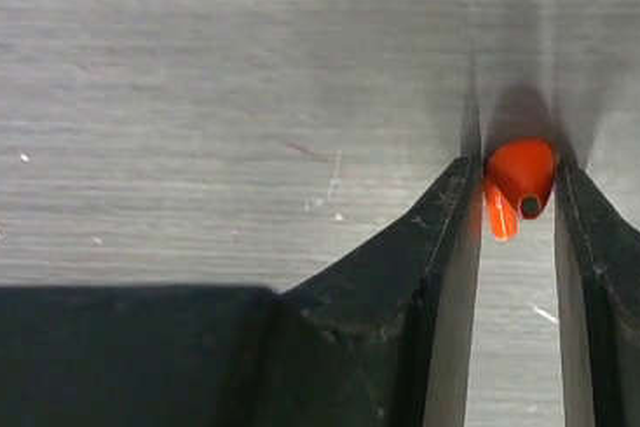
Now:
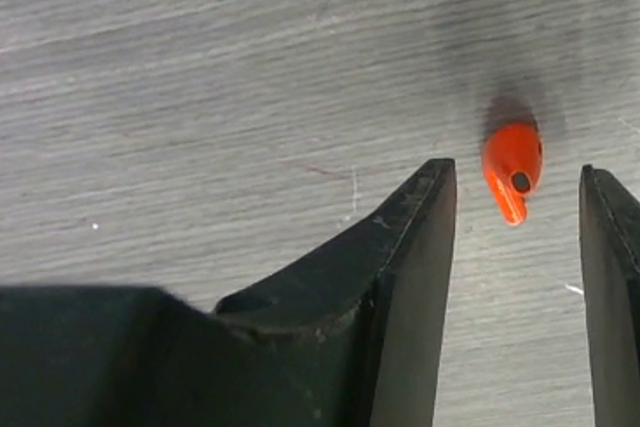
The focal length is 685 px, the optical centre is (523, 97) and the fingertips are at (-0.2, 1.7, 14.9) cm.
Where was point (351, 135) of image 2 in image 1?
[346, 118]
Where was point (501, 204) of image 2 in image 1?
[493, 218]
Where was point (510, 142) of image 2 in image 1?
[523, 160]
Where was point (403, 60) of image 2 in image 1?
[427, 52]
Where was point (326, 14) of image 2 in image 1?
out of view
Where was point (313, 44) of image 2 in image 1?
[329, 15]
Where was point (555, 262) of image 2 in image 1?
[530, 284]
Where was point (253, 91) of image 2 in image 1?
[246, 51]
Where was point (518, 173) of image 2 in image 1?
[530, 196]
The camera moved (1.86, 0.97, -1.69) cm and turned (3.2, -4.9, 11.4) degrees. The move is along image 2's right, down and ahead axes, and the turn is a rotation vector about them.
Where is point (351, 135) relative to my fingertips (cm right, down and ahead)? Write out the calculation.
In image 1: (346, 118)
Lens distortion: small
With the camera's turn undone = (346, 118) rotated by (-3.2, 4.9, -11.4) degrees = (418, 184)
Shift in x = 418 - 351 = 67 px
Pixels from centre = 418 - 523 = -105 px
Depth = (focal length * move right - pixels from centre * move ahead) / shift = (685 * 1.86 - (-105) * (-1.69)) / 67 = (1274.1 - 177.45) / 67 = 1096.65 / 67 = 16.4 cm
Right of the camera = (x - centre x) * depth / focal length = (351 - 523) * 16.4 / 685 = -4.1 cm
Down from the camera = (y - centre y) * depth / focal length = (135 - 97) * 16.4 / 685 = 0.9 cm
Offset = (right, down, depth) - fingertips = (-4.1, 0.9, 16.4) - (-0.2, 1.7, 14.9) = (-3.9, -0.8, 1.5) cm
Would the fingertips close on that exact spot? maybe
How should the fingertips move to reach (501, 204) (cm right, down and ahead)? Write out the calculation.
In image 1: (493, 218)
Lens distortion: small
With the camera's turn undone = (493, 218) rotated by (-3.2, 4.9, -11.4) degrees = (580, 256)
Shift in x = 580 - 501 = 79 px
Pixels from centre = 580 - 523 = 57 px
Depth = (focal length * move right - pixels from centre * move ahead) / shift = (685 * 1.86 - 57 * (-1.69)) / 79 = (1274.1 - (-96.33)) / 79 = 1370.43 / 79 = 17.3 cm
Right of the camera = (x - centre x) * depth / focal length = (501 - 523) * 17.3 / 685 = -0.6 cm
Down from the camera = (y - centre y) * depth / focal length = (204 - 97) * 17.3 / 685 = 2.7 cm
Offset = (right, down, depth) - fingertips = (-0.6, 2.7, 17.3) - (-0.2, 1.7, 14.9) = (-0.4, 1.0, 2.4) cm
Would the fingertips close on that exact spot? no
